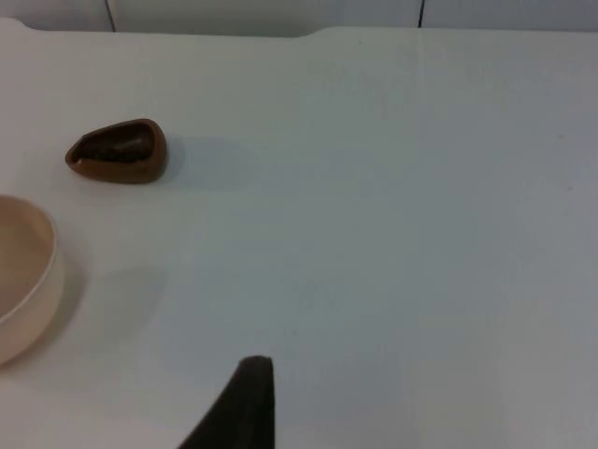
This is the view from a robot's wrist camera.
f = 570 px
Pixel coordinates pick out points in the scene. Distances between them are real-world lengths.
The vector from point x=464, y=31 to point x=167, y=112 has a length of 37.9 centimetres.
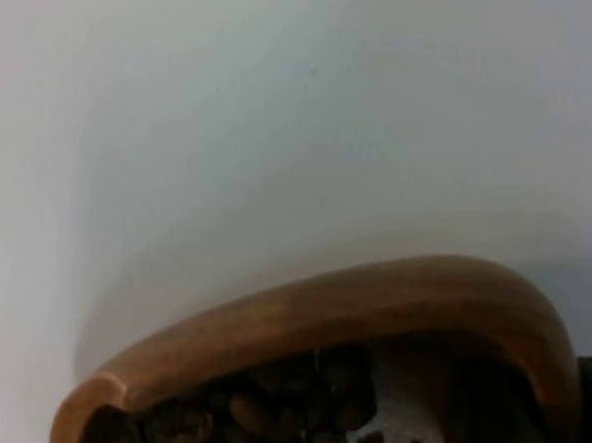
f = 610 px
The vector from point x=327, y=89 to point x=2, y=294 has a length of 8.3 centimetres.
